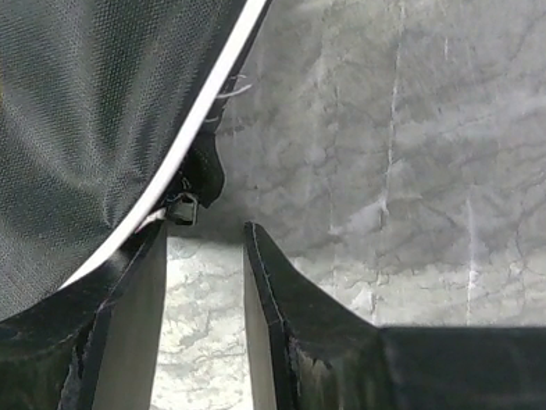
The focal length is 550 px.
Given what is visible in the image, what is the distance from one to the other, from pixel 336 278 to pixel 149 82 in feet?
0.244

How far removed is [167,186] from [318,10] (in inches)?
2.25

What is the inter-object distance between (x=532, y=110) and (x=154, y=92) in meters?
0.090

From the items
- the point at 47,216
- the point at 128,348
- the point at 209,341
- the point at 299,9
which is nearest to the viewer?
the point at 128,348

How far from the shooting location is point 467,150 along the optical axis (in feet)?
0.451

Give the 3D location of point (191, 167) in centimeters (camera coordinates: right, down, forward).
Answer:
(-2.2, -1.0, 14.1)

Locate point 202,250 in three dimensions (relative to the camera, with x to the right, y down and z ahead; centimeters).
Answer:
(-2.0, 1.3, 15.6)

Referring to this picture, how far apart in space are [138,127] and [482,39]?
0.084 m

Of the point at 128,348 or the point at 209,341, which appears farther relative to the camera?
the point at 209,341

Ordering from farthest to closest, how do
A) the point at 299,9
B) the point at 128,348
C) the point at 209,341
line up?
the point at 209,341, the point at 299,9, the point at 128,348

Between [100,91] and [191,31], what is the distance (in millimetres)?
28

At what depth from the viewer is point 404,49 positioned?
0.127 metres

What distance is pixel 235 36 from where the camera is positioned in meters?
0.122

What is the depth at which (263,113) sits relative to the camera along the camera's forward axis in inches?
5.37

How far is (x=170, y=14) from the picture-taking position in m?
0.124

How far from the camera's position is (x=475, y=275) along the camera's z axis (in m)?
0.153

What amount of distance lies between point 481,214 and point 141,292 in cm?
8.9

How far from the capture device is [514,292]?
155mm

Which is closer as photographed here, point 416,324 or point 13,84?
point 13,84

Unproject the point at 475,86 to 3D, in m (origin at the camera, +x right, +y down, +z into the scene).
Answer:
(0.047, -0.028, 0.130)

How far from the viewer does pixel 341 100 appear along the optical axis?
0.439 ft

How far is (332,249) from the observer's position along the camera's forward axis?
152 millimetres

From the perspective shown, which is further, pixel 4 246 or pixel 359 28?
pixel 4 246
